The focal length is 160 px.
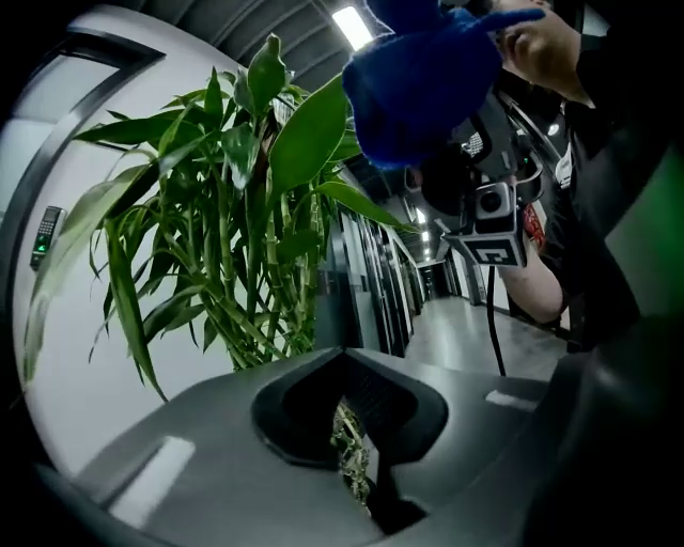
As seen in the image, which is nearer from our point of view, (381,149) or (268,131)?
(381,149)

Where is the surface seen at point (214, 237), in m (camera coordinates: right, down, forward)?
(-0.223, -0.056, 0.238)

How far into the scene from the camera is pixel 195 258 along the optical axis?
0.753 feet

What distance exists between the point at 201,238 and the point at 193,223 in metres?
0.034

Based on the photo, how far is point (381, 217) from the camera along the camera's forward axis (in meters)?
0.287

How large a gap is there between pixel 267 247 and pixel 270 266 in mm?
29

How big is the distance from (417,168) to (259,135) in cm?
22.8

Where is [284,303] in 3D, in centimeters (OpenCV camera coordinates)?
(-9.2, 5.6, 25.2)

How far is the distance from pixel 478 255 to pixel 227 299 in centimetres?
33.4

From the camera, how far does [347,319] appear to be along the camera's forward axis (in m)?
1.433

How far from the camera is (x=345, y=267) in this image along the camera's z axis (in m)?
1.469

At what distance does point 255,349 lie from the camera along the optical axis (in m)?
0.244

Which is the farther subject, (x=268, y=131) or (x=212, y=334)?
(x=212, y=334)

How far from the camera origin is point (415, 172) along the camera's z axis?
121 millimetres

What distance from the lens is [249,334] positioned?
0.784 feet

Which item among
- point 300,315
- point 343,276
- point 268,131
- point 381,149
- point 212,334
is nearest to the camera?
point 381,149

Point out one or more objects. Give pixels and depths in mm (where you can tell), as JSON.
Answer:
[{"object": "cloth", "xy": [429, 74]}, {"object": "plant", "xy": [214, 234], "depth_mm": 238}]

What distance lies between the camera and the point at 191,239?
227 mm
